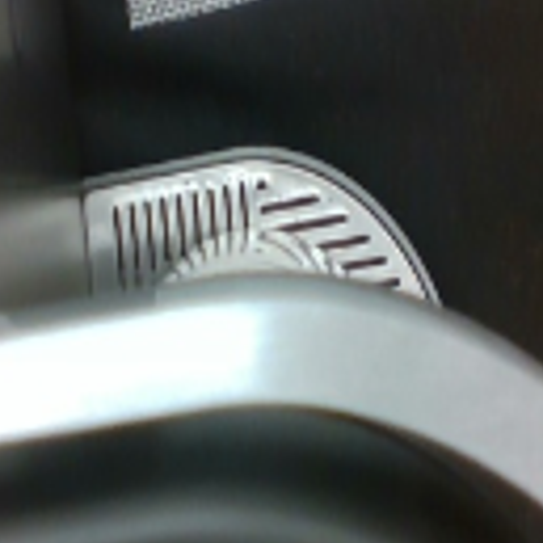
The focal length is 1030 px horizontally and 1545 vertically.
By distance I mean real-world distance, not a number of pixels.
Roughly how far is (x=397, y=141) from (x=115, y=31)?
0.351 feet

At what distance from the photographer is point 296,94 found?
0.383 metres

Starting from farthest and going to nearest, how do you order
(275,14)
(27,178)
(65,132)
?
(275,14)
(65,132)
(27,178)

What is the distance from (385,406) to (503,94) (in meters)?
0.301

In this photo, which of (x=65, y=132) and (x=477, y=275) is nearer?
(x=65, y=132)

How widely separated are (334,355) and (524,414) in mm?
18

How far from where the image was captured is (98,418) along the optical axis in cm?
9.7

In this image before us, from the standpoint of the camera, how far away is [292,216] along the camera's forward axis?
0.362m

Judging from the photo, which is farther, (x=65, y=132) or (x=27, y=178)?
(x=65, y=132)

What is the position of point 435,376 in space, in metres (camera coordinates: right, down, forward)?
(0.015, 0.006, 0.096)

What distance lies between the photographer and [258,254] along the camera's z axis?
35.8cm

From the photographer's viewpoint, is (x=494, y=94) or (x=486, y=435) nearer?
(x=486, y=435)

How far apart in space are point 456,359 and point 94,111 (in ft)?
0.983

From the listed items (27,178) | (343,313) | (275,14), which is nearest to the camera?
(343,313)

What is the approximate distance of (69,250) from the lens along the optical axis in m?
0.340

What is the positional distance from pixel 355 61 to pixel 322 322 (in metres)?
0.294

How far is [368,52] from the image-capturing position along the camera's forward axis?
15.08 inches

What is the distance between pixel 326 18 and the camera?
38.3cm

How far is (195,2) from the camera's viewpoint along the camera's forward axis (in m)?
0.382

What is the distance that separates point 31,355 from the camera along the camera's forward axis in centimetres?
9.6

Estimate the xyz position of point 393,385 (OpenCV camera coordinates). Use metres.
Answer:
(0.011, 0.007, 0.096)

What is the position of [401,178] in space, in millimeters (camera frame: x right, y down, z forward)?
(48, -23, 385)
